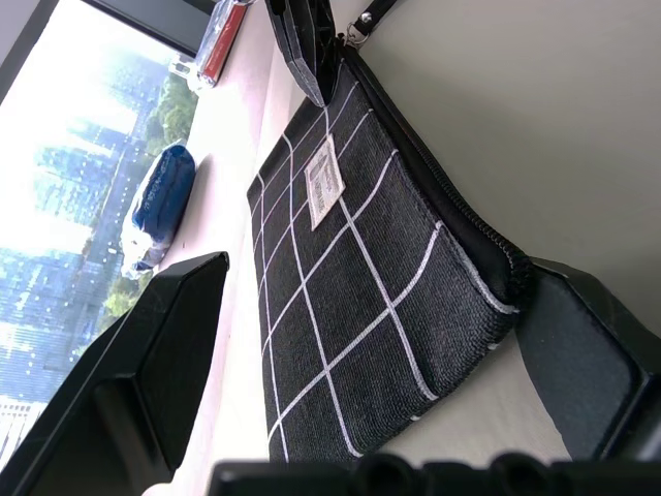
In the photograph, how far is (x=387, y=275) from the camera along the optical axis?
0.130 metres

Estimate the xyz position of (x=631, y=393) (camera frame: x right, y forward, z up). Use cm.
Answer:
(4.4, 5.9, -2.1)

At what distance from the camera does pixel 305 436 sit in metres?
0.147

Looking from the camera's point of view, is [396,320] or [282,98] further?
[282,98]

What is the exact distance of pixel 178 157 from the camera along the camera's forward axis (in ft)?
1.768

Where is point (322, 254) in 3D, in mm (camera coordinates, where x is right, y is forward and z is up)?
(-2, 173, -2)

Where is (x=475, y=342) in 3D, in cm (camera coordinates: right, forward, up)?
(3.4, 9.4, -2.1)

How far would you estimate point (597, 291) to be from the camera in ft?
0.236

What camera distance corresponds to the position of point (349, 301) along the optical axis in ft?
0.478

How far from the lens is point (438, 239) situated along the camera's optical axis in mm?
111

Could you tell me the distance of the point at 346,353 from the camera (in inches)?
5.44

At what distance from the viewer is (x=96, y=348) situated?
62 millimetres

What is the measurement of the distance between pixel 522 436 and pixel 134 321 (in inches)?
3.27

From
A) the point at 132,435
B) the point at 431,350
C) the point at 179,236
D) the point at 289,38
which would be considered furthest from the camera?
the point at 179,236

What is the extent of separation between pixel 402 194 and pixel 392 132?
1.19 inches

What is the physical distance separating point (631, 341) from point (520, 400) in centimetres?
3.6

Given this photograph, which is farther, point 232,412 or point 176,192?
point 176,192

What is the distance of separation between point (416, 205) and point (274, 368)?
0.104 m

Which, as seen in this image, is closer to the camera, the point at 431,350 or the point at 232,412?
the point at 431,350

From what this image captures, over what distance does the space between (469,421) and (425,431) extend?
0.015 m

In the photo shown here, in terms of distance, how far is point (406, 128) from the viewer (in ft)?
0.482

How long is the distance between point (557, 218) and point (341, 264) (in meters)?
0.081

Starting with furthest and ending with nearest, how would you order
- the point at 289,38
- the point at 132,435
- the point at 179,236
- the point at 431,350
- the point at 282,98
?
the point at 179,236 > the point at 282,98 > the point at 289,38 > the point at 431,350 > the point at 132,435
